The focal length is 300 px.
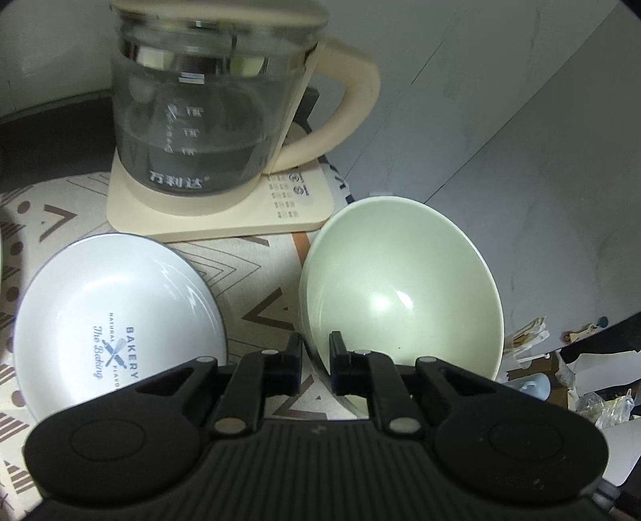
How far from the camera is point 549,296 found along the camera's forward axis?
581 millimetres

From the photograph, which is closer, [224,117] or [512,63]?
[224,117]

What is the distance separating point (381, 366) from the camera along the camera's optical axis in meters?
0.094

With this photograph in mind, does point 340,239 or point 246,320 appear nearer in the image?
point 340,239

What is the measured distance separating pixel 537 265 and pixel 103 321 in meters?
0.830

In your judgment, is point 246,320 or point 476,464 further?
point 246,320

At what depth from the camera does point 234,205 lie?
252mm

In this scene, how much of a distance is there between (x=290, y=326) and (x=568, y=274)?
0.680m

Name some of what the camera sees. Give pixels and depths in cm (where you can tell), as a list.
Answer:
- patterned cloth (261,289): 25.8 cm
- pale green bowl (400,289): 23.4 cm
- white bowl (116,325): 19.4 cm
- glass kettle (208,100)

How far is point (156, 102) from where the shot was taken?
0.139 metres

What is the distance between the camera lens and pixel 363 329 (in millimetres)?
221

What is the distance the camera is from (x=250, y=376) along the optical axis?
0.085 metres

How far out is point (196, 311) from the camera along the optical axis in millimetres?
221

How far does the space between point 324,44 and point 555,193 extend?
0.664 m

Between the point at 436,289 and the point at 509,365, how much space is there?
45.3cm

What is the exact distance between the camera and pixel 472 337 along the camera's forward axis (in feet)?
0.658

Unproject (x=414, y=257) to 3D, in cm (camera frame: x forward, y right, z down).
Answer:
(22.6, 7.6, -1.0)

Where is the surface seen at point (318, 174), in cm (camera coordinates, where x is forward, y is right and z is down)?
(31.2, 0.1, -10.3)
